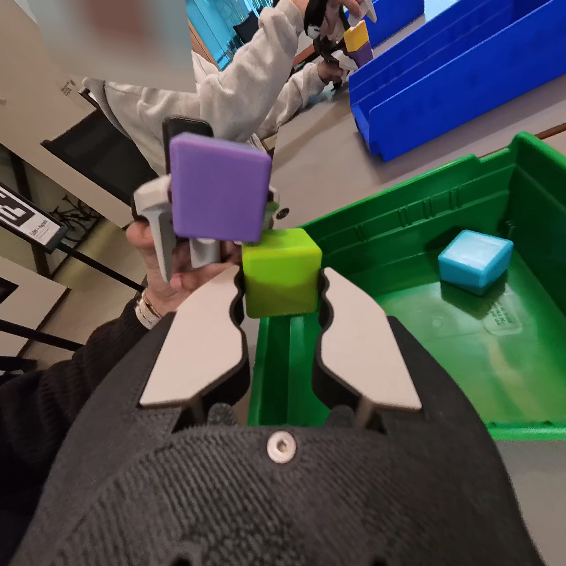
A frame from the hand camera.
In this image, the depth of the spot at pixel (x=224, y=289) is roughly eleven centimetres.
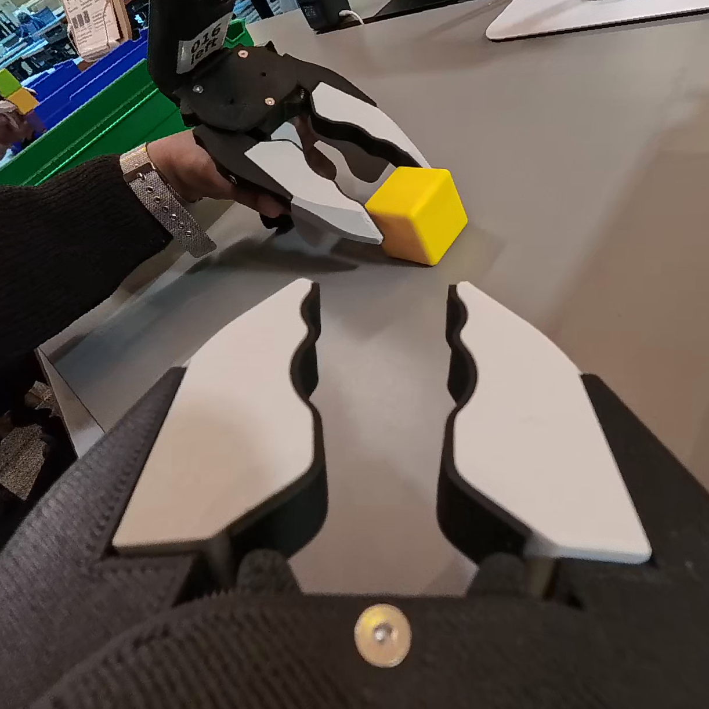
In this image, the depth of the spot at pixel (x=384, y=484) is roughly twenty-one centimetres.
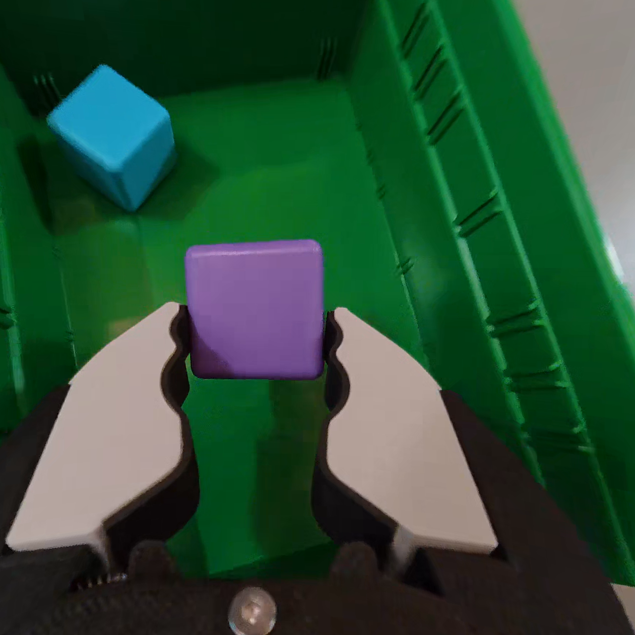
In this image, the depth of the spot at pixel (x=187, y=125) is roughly twenty-three centimetres.
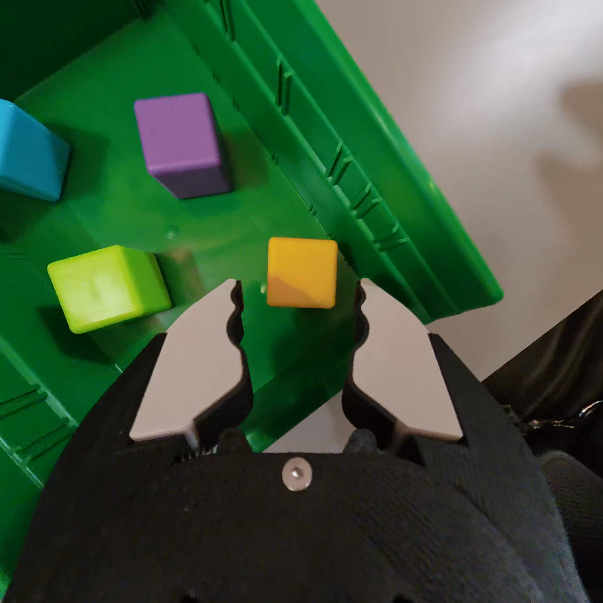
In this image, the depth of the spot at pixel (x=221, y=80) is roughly eighteen centimetres.
